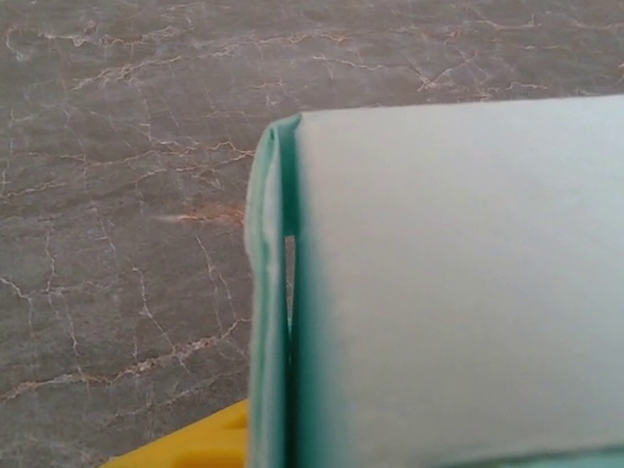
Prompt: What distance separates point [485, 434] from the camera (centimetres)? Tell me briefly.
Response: The estimated depth of point [485, 434] from the camera is 7.1 cm.

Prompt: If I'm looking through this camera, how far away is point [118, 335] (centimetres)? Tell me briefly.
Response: The range from the camera to point [118, 335] is 13.7 cm.

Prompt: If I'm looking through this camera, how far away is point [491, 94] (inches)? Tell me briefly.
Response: The camera is separated from point [491, 94] by 9.4 in.

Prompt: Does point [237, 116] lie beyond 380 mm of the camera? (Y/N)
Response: N

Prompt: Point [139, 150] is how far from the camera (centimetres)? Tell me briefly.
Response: The range from the camera to point [139, 150] is 18.3 cm.

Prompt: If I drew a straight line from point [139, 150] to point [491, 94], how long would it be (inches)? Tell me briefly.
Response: In the real scene, point [139, 150] and point [491, 94] are separated by 6.6 in, point to point.

